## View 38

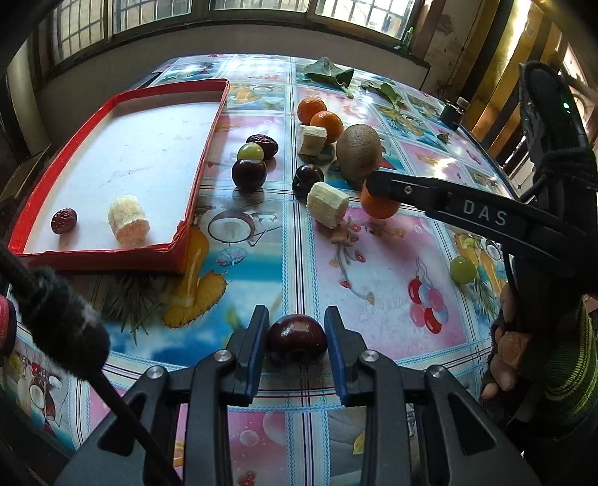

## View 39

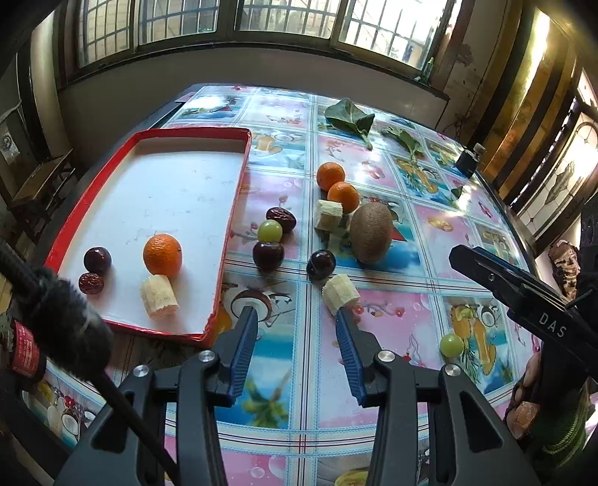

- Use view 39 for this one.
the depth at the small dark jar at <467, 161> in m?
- 0.407 m.
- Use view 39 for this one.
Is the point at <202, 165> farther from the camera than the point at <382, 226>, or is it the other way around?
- The point at <202, 165>.
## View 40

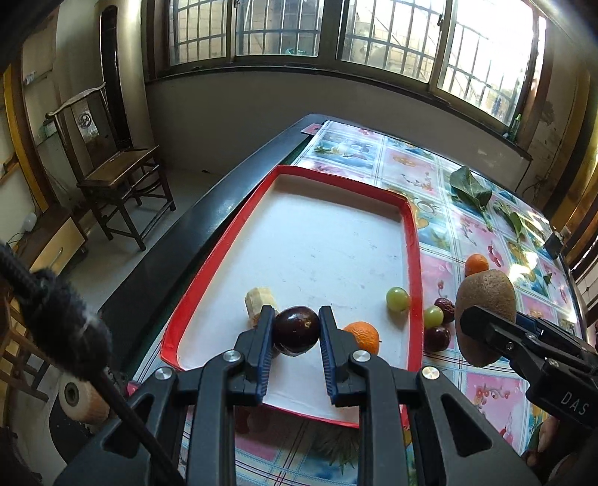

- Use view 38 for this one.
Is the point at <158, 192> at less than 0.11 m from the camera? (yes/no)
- No.
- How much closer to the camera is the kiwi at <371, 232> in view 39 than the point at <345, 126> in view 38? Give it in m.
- 0.061 m.
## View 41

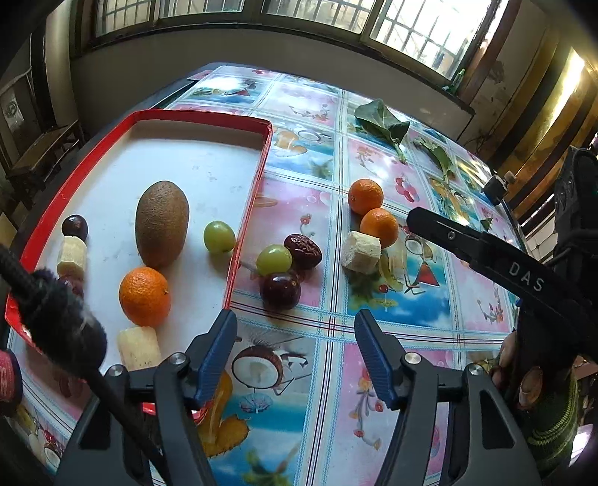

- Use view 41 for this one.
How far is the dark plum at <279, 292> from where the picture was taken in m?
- 0.144 m.
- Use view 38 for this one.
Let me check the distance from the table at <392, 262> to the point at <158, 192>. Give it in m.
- 0.190 m.
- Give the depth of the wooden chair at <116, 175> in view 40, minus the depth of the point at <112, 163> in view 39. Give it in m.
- 0.599 m.
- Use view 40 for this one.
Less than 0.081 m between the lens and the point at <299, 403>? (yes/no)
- No.
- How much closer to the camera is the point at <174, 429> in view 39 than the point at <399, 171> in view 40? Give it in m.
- 0.298 m.
